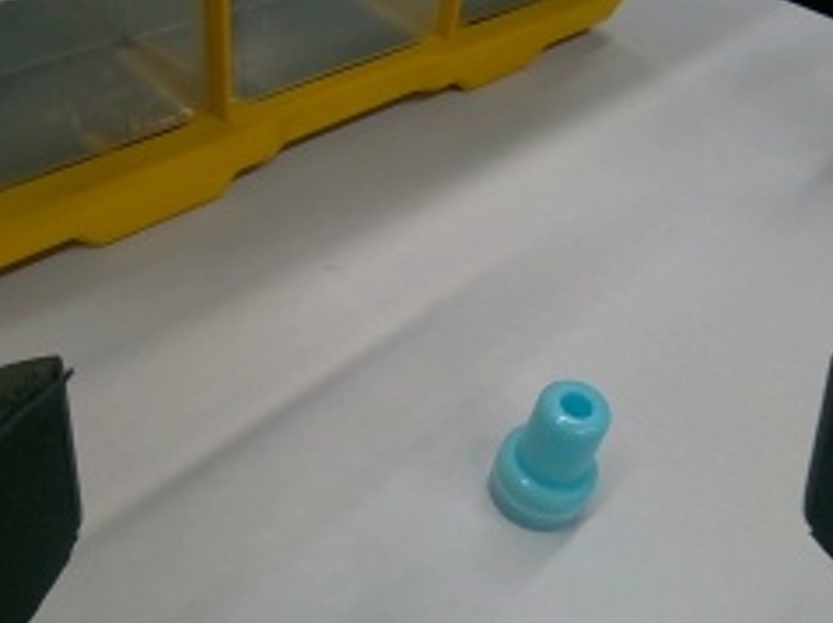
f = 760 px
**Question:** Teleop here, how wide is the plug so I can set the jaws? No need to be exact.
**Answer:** 3 cm or so.

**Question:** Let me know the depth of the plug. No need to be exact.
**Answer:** That's 18 cm.

